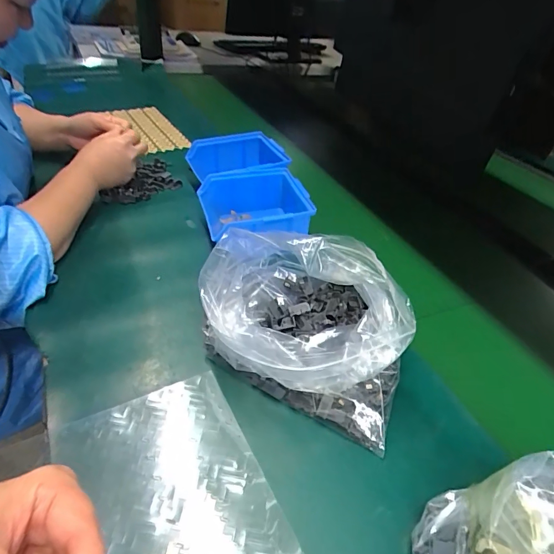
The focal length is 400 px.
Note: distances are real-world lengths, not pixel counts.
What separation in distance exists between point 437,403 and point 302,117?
923 mm

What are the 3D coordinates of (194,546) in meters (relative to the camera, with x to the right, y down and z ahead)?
(-0.056, 0.184, 0.271)

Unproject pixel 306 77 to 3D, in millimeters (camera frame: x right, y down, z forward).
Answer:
(102, -684, 1362)

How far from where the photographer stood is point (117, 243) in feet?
1.700

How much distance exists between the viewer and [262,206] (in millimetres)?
573

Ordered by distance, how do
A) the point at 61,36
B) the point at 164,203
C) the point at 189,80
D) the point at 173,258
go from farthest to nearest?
the point at 61,36 > the point at 189,80 > the point at 164,203 > the point at 173,258

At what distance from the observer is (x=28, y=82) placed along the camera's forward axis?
3.150ft

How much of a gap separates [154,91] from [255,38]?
1.682 ft

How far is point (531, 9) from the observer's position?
906 mm

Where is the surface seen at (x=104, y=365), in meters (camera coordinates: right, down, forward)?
(-0.165, 0.084, 0.379)

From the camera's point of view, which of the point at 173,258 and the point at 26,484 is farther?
the point at 173,258

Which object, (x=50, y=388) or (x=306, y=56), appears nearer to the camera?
(x=50, y=388)

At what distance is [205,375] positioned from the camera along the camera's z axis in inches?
14.79

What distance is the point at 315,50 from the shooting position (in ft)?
4.753

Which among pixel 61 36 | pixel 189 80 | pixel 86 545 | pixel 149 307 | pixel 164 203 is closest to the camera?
pixel 86 545

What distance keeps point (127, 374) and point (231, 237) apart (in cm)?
17.3

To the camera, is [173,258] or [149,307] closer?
[149,307]

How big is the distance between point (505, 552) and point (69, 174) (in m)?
0.578

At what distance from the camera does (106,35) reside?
120.5cm

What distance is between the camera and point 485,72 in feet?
4.092

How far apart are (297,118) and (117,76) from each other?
0.473 m

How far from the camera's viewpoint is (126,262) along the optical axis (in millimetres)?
492

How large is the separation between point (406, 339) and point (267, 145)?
0.430 meters
